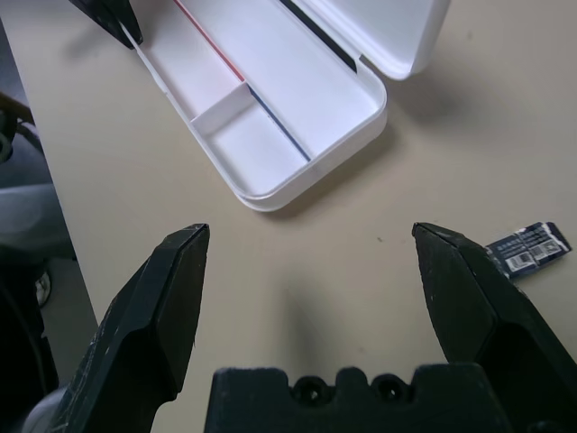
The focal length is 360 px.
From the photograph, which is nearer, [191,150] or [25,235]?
[191,150]

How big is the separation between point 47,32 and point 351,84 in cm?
25.6

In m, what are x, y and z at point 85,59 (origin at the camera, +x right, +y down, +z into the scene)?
(-0.146, -0.115, 0.258)

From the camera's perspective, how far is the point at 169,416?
0.502 feet

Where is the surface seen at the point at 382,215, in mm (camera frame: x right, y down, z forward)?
(46, -1, 164)

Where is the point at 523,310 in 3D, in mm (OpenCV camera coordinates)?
(51, 20, 75)

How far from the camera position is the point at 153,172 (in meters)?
0.206

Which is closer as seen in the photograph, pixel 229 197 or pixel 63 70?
pixel 229 197

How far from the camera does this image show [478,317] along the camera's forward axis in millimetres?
80

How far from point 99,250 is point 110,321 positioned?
13.7cm

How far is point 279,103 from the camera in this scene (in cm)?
19.7

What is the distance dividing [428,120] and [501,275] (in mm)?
113

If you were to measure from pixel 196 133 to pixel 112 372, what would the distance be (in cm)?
14.6

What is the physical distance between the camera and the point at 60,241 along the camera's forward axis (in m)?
0.393

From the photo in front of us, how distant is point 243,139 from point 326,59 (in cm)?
6.5

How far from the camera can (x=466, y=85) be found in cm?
17.8

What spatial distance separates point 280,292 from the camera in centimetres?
16.1

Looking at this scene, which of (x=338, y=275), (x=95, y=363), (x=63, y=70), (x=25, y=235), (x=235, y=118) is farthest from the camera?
(x=25, y=235)

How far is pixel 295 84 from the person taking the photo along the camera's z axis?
198 mm

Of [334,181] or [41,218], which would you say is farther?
[41,218]

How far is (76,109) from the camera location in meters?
0.241

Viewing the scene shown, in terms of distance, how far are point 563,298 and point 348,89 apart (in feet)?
0.437

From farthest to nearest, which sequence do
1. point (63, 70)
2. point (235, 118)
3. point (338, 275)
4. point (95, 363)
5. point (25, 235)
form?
point (25, 235) > point (63, 70) > point (235, 118) > point (338, 275) > point (95, 363)
